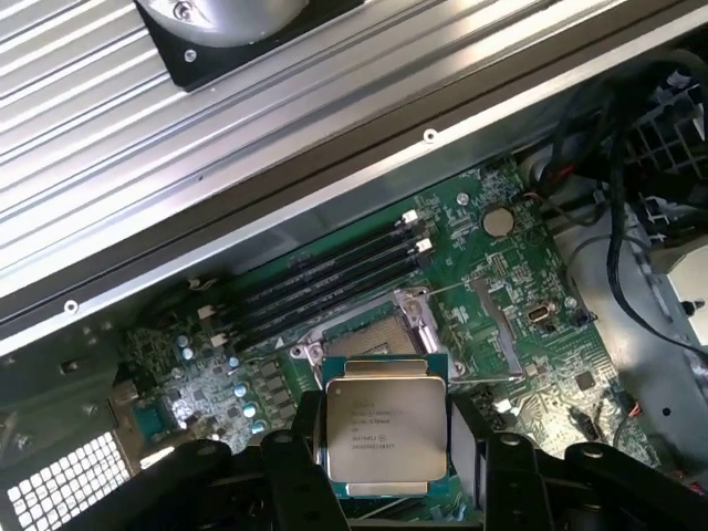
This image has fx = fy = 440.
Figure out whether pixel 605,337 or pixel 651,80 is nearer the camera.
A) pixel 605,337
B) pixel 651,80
B

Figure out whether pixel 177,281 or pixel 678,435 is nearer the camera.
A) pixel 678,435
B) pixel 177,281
B

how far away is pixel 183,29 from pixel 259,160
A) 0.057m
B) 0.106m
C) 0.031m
B

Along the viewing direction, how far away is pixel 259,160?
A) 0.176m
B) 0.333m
B

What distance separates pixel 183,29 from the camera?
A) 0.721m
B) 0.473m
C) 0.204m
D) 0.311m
D

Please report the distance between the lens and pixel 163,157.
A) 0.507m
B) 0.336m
B

